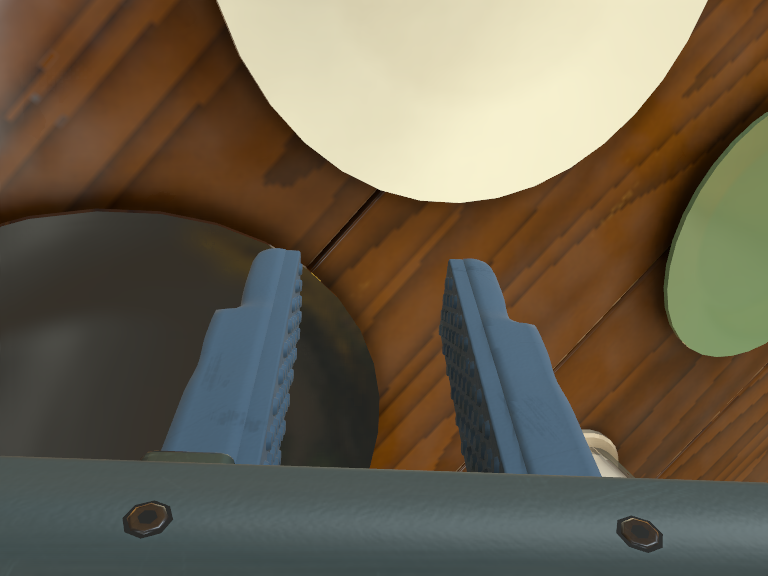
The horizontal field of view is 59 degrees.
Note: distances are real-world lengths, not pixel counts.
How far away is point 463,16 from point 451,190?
7.4 centimetres

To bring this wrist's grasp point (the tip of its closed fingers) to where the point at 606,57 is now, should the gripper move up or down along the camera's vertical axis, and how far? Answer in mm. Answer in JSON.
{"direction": "up", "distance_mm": 109}

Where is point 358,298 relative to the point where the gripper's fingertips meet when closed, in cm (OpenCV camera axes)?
(-1.0, 0.5, 17.5)

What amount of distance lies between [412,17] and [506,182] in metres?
0.089

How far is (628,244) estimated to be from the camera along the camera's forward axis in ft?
1.314

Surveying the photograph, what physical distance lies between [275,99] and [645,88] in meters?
0.185

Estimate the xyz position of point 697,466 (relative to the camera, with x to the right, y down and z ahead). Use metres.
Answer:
(0.254, 0.144, 0.551)

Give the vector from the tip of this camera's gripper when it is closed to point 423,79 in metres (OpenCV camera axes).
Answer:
(0.020, -0.090, 0.128)

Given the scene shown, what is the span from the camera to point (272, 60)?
25.5 centimetres

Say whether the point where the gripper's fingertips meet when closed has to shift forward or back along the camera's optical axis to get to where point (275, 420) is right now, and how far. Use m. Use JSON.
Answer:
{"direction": "back", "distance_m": 0.052}

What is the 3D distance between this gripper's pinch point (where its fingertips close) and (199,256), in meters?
0.137

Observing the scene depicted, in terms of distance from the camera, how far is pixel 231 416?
10.2 cm

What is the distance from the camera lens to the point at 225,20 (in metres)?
0.240

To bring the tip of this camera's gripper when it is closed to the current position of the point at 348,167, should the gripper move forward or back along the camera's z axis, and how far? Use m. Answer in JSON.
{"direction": "forward", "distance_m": 0.122}

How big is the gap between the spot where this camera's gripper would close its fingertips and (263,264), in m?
0.029

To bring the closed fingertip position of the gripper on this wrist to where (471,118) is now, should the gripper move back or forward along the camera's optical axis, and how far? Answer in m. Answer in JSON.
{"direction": "forward", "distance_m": 0.144}

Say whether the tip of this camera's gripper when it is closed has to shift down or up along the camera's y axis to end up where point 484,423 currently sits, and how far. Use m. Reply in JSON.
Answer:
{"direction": "down", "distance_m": 0.021}

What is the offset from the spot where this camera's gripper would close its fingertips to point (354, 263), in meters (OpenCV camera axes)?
(-0.011, -0.012, 0.164)

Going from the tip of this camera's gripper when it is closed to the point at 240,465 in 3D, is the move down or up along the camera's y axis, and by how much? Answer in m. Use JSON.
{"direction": "down", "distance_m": 0.019}

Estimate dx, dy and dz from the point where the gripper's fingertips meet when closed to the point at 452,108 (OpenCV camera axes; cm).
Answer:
(3.3, -8.0, 13.9)
